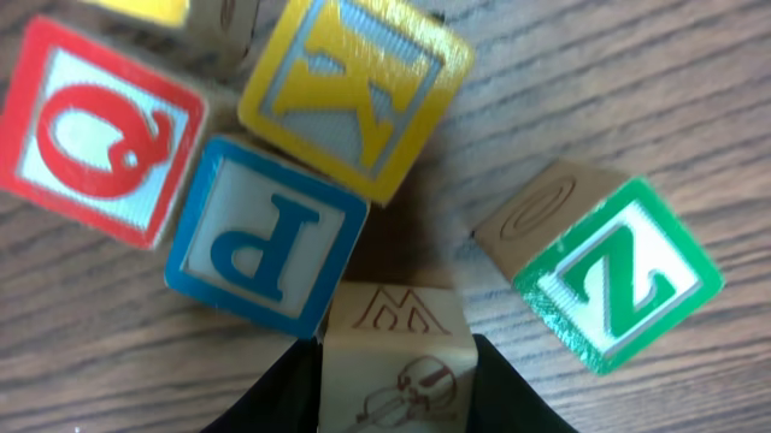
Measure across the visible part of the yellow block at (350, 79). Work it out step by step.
Actual size ≈ 3.0 cm
Edge pixels: (272, 34), (433, 127)
Size in the image = √((433 - 272)² + (127 - 34)²) = 186 px
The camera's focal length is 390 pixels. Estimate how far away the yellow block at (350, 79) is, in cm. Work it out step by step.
Distance = focal length × actual size / size in the image = 390 × 3.0 / 186 = 6.3 cm
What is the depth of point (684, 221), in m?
0.104
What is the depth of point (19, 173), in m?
0.067
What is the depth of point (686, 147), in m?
0.100
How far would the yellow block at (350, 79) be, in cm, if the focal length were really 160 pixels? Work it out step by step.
Distance = focal length × actual size / size in the image = 160 × 3.0 / 186 = 2.6 cm
